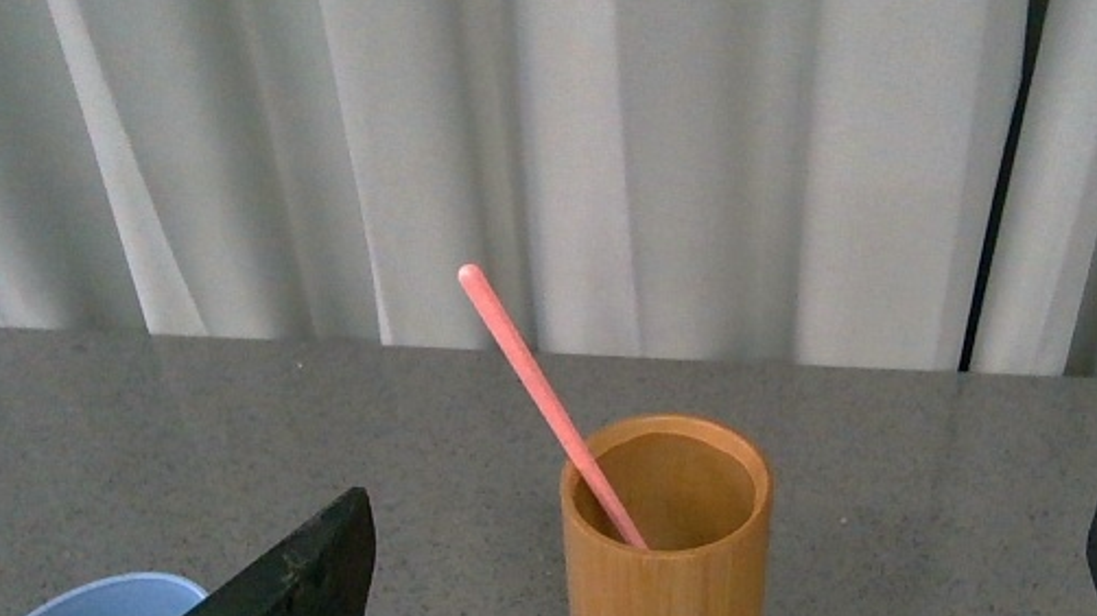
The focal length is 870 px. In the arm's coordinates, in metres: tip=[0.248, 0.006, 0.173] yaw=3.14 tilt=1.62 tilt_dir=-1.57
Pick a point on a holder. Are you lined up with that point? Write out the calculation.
Holder: pixel (667, 595)
Where the gripper would land if lowered straight down: below the image
Gap right in the image ≈ -0.004 m
Gap up in the image ≈ 0.147 m
Image right, in the arm's axes = (cos(yaw), sin(yaw)) = (cos(3.14), sin(3.14)) = (-1.000, 0.002)
Image up, in the arm's axes = (-sin(yaw), cos(yaw)) = (-0.002, -1.000)
Move = gap right × image right + gap up × image up = -0.004 × (-1.000, 0.002) + 0.147 × (-0.002, -1.000) = (0.004, -0.147) m
Goal = tip + move = (0.248, 0.006) + (0.004, -0.147) = (0.252, -0.141) m
Distance to move = √(0.004² + (-0.147)²) = 0.147 m
Lined up (within 0.02 m)? 0.147 ≥ 0.02, so no
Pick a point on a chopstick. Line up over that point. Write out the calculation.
Chopstick: pixel (543, 392)
Where the gripper would land if lowered straight down: below the image
Gap right in the image ≈ -0.047 m
Gap up in the image ≈ 0.194 m
Image right, in the arm's axes = (cos(yaw), sin(yaw)) = (cos(3.14), sin(3.14)) = (-1.000, 0.002)
Image up, in the arm's axes = (-sin(yaw), cos(yaw)) = (-0.002, -1.000)
Move = gap right × image right + gap up × image up = -0.047 × (-1.000, 0.002) + 0.194 × (-0.002, -1.000) = (0.047, -0.194) m
Goal = tip + move = (0.248, 0.006) + (0.047, -0.194) = (0.295, -0.188) m
Distance to move = √(0.047² + (-0.194)²) = 0.200 m
Lined up before the move (within 0.02 m)? 0.200 ≥ 0.02, so no
